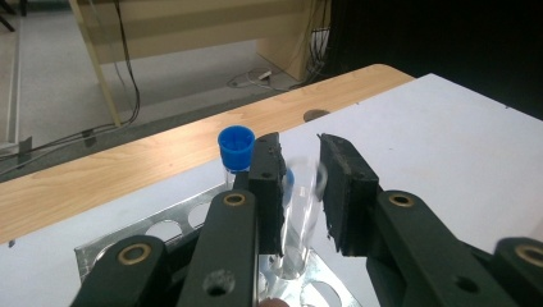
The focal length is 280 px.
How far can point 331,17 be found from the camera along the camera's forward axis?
1313 mm

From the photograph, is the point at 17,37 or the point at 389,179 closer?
the point at 389,179

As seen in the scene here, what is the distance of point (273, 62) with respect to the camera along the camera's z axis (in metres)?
2.096

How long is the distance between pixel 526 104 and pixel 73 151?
1.793 meters

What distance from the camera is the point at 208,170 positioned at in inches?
10.99

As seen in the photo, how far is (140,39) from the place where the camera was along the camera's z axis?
126.3cm

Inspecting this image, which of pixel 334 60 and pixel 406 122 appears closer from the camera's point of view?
pixel 406 122

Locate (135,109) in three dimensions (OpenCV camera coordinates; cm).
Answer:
(-76.6, -25.0, 156.2)

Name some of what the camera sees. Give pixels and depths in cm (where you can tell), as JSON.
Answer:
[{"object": "clear tube", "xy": [301, 211]}, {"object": "blue-capped tube", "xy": [236, 146], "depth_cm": 10.9}]

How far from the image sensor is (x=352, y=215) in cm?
8.0

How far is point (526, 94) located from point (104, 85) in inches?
66.17

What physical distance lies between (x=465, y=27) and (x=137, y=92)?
1599 millimetres

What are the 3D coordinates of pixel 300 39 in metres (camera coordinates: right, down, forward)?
(0.184, -0.718, 1.735)

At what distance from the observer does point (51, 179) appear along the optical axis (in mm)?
288

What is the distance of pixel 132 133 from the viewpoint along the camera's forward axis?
1411 millimetres

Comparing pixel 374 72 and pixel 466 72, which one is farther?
pixel 466 72

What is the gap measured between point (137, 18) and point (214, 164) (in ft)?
4.011

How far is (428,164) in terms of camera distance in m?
0.308
